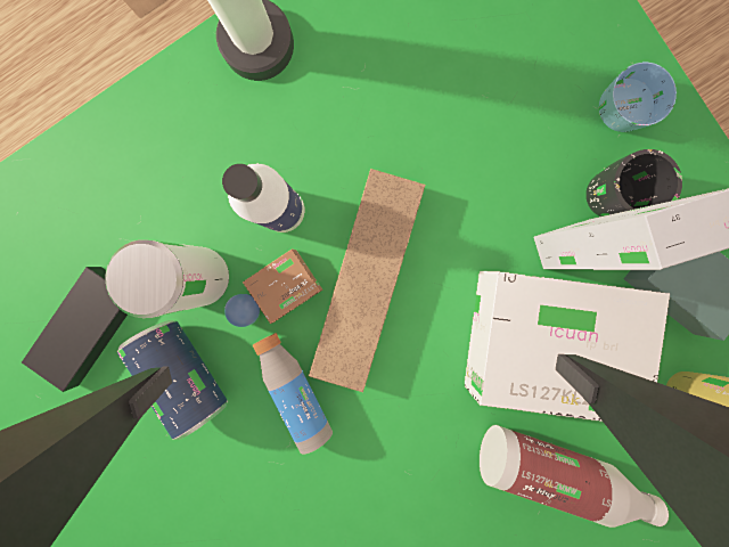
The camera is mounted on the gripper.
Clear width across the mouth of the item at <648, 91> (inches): 2.7
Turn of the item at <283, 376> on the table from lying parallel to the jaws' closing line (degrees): 65
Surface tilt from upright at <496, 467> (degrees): 0
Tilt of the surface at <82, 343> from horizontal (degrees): 0
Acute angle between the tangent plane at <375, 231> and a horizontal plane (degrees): 0
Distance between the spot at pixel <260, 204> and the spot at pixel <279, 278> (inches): 4.5
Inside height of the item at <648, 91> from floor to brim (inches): 0.9
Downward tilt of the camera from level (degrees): 89
